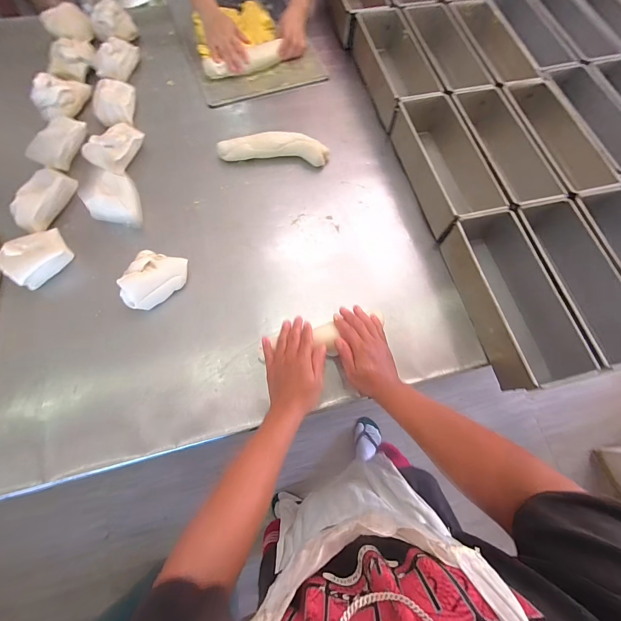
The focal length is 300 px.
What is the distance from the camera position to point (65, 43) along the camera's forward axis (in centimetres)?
76.0

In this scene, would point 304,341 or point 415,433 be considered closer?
point 415,433

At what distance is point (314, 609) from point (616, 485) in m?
1.764

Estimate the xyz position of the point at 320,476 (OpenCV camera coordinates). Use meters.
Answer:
(0.041, 0.687, 1.246)

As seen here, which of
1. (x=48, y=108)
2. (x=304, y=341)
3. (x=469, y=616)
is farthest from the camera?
(x=48, y=108)

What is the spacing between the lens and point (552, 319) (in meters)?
0.535

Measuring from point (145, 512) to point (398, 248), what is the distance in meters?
1.462

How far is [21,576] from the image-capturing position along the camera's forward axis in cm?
121.6

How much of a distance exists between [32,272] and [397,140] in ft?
2.643

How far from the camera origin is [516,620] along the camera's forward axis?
0.534ft

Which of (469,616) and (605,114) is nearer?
(469,616)

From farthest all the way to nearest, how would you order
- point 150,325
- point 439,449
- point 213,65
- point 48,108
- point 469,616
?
point 213,65 → point 48,108 → point 150,325 → point 439,449 → point 469,616

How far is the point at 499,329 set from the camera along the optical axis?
51.3 centimetres

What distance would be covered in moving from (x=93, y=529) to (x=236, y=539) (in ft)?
4.397

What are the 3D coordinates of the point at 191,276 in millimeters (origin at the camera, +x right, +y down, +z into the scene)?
(-235, -66, 599)

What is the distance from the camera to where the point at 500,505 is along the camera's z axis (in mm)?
328

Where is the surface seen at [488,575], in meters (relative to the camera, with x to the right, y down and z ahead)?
(0.118, 0.175, 0.200)

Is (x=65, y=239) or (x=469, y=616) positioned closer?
(x=469, y=616)

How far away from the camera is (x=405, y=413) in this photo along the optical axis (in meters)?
0.431

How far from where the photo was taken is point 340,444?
1.301m

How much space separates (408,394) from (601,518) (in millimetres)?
221

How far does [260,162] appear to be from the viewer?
70.6 centimetres

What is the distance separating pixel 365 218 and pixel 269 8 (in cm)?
84.4
